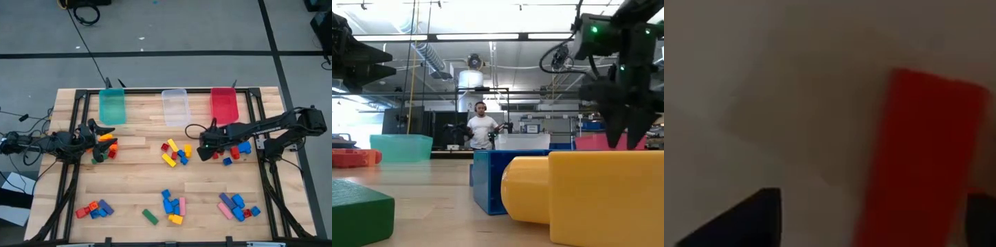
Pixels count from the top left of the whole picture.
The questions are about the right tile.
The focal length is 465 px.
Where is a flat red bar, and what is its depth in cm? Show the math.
Position in the image: (914, 199)
Edges: (866, 194), (955, 215)
Size in pixels = √((955 - 866)² + (215 - 194)²) = 91 px
Real size ≈ 2.4 cm
Distance = focal length · real size / size in pixels = 465 · 2.4 / 91 = 12.3 cm
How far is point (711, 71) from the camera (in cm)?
13.9
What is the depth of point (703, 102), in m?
0.140
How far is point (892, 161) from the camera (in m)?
0.121
